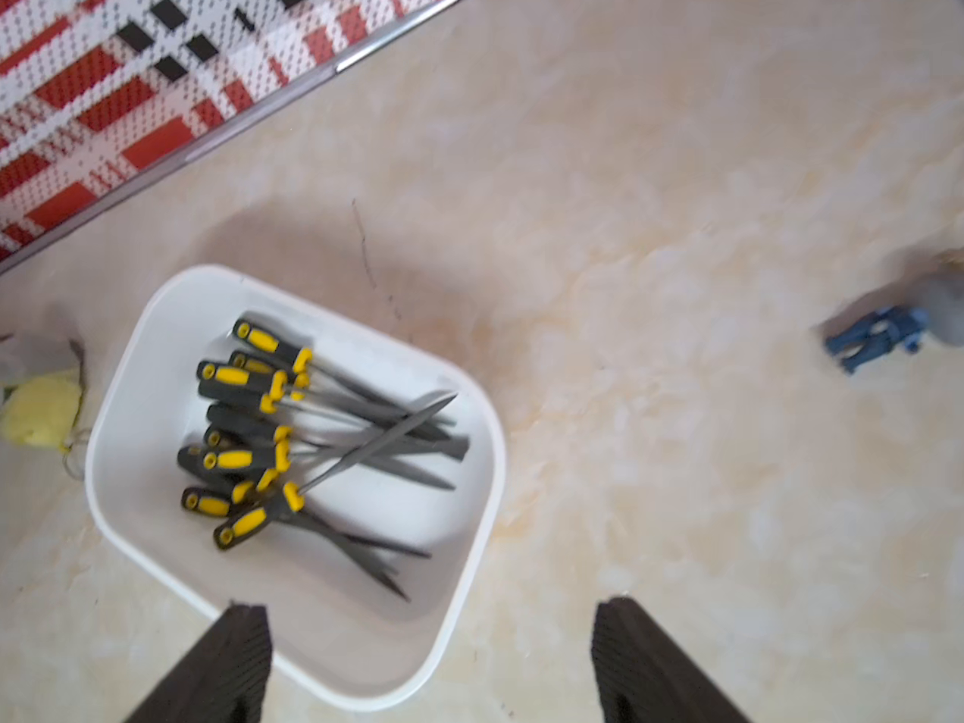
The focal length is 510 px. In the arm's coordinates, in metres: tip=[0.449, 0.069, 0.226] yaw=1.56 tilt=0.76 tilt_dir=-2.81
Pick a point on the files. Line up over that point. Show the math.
Files: pixel (275, 459)
Spot straight below the gripper: (538, 542)
Error right in the picture ≈ -0.164 m
Error up in the picture ≈ 0.043 m
Picture right, in the arm's axes = (cos(yaw), sin(yaw)) = (cos(1.56), sin(1.56)) = (0.011, 1.000)
Picture up, in the arm's axes = (-sin(yaw), cos(yaw)) = (-1.000, 0.011)
Move = error right × picture right + error up × picture up = -0.164 × (0.011, 1.000) + 0.043 × (-1.000, 0.011) = (-0.045, -0.164) m
Goal = tip + move = (0.449, 0.069) + (-0.045, -0.164) = (0.404, -0.095) m
Length of the move = √((-0.045)² + (-0.164)²) = 0.170 m
Lined up before the move (within 0.02 m)? 0.170 ≥ 0.02, so no
